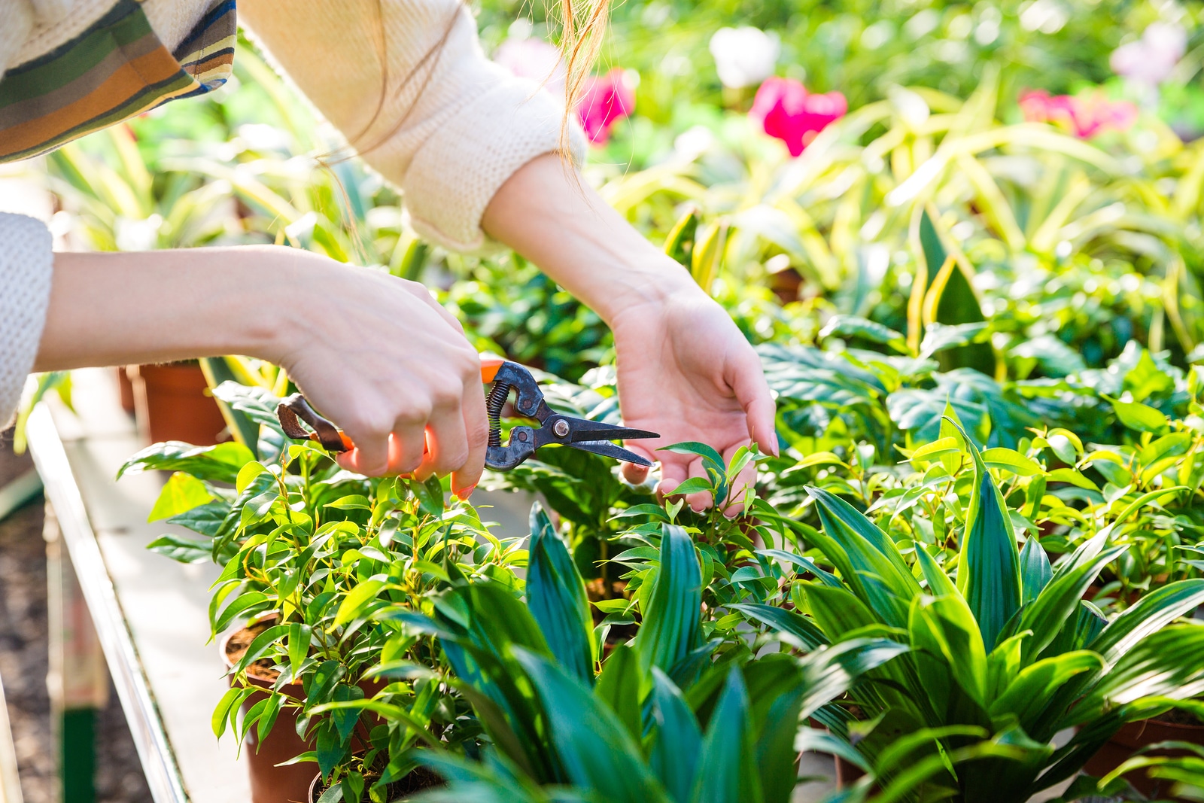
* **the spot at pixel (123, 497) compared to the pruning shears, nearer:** The pruning shears
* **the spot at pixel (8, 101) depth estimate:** 59.3cm
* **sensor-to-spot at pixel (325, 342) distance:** 54.7cm
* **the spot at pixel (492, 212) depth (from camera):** 79.0cm
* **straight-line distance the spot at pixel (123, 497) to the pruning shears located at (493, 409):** 44.5cm
